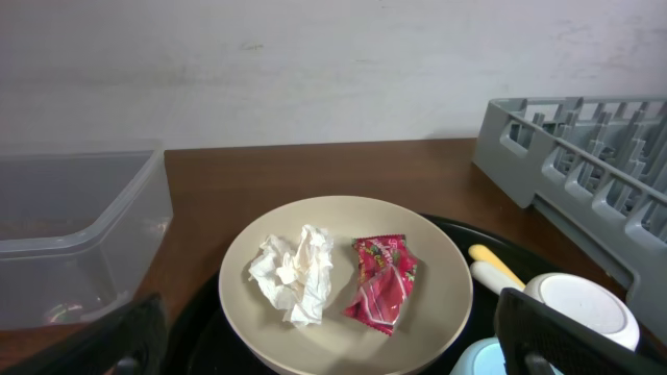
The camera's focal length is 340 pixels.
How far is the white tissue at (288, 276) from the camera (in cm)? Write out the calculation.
Actual size ≈ 6.4 cm
Opposite edges: (251, 276), (328, 276)
Size in pixels = 328 - 251 = 77 px
Distance = focal length * actual size / size in pixels = 340 * 6.4 / 77 = 28.3 cm
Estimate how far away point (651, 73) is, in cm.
64.7
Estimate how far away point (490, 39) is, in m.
0.576
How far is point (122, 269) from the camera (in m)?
0.288
